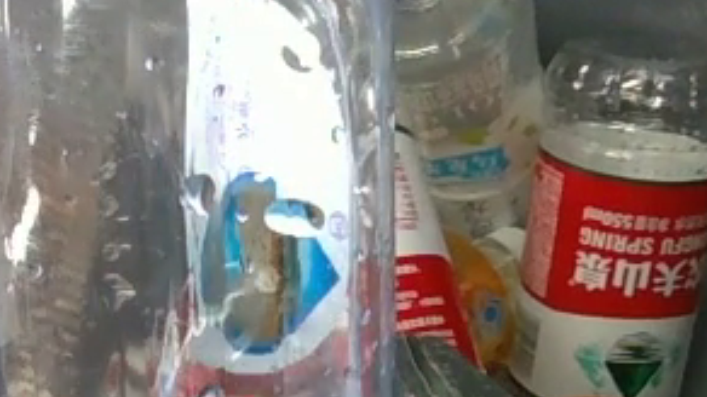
A gripper closing on the red label located at <621, 231> needs an opening of about 5.9 cm.
The red label located at <621, 231> appears at a camera distance of 35.2 cm.
